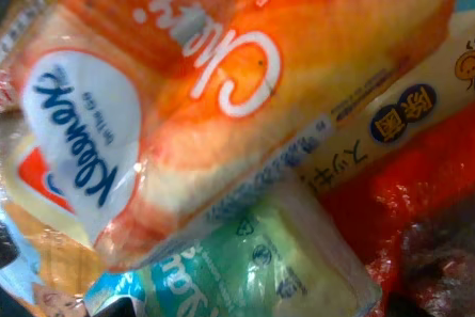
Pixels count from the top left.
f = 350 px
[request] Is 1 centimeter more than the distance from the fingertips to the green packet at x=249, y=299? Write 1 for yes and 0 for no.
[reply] 0
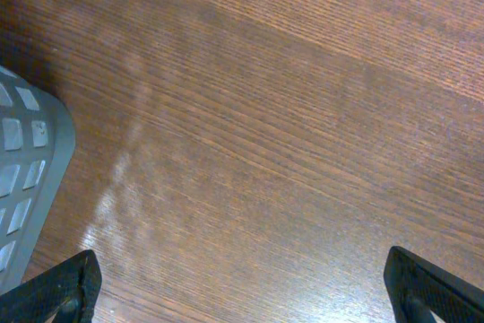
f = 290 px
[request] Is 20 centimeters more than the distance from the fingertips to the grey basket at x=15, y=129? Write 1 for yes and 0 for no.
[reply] 1
